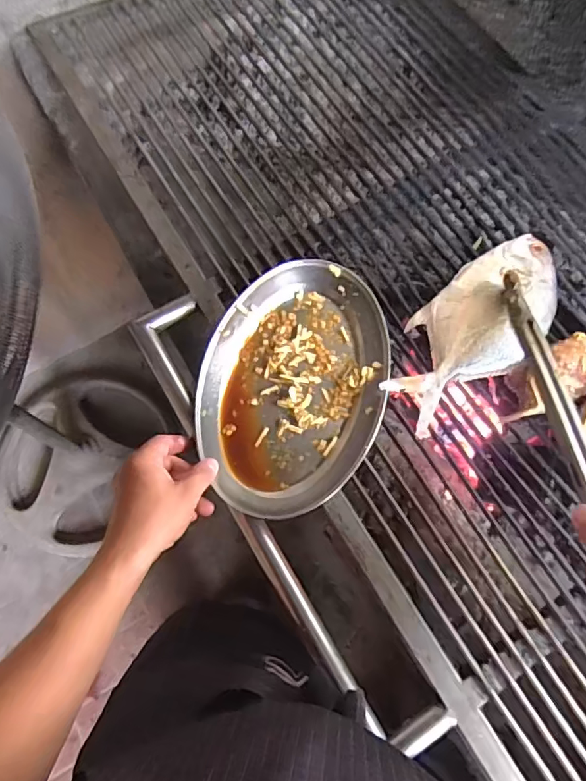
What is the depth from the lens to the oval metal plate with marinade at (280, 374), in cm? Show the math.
Edge pixels: (293, 260), (291, 518)
Real size across the line of sight ≈ 28.2 cm
Size in the image = √((293 - 291)² + (518 - 260)²) = 258 px
Focal length ≈ 530 px
Distance from the camera = focal length · real size / size in the image = 530 · 28.2 / 258 = 57.9 cm
